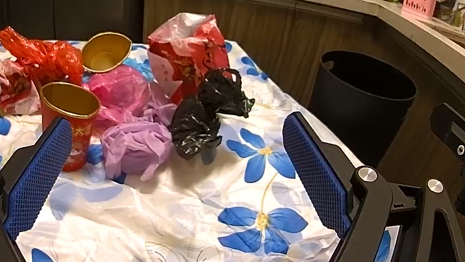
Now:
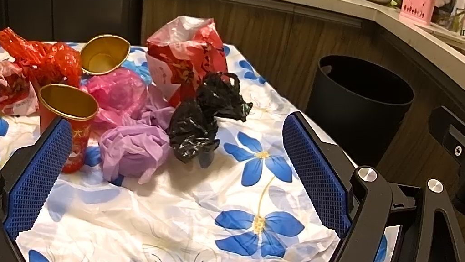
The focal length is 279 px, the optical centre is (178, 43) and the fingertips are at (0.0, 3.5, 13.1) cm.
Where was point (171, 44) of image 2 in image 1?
[172, 41]
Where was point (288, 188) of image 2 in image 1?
[291, 185]
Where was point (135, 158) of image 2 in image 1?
[137, 156]
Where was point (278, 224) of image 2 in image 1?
[281, 220]
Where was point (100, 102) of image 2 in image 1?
[102, 100]
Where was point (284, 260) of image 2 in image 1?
[288, 257]
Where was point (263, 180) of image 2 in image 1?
[265, 176]
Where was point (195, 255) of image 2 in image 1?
[198, 252]
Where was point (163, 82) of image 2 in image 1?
[164, 79]
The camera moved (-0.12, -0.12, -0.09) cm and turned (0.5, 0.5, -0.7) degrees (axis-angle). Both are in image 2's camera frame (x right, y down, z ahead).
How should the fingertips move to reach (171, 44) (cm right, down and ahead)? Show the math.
Same point in image 1: (172, 41)
Lens distortion: small
Without the rotation = (172, 41) rotated by (-0.5, -0.5, 0.7) degrees = (170, 43)
Shift in x = 170 - 171 = -1 px, too small to triangulate
Estimated depth ≈ 34.0 cm
Right of the camera = (x - centre x) * depth / focal length = (171 - 178) * 34.0 / 279 = -0.9 cm
Down from the camera = (y - centre y) * depth / focal length = (44 - 43) * 34.0 / 279 = 0.1 cm
Offset = (right, down, depth) - fingertips = (-0.9, 0.1, 34.0) - (0.0, 3.5, 13.1) = (-0.9, -3.4, 20.9) cm
Between the fingers? no
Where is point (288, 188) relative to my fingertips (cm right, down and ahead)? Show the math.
Same point in image 1: (291, 185)
Lens distortion: too large to triangulate
Estimated depth ≈ 29.7 cm
Right of the camera ≈ 13.9 cm
Down from the camera ≈ 18.3 cm
Offset = (right, down, depth) - fingertips = (13.9, 18.3, 29.7) - (0.0, 3.5, 13.1) = (13.9, 14.8, 16.6) cm
Between the fingers? no
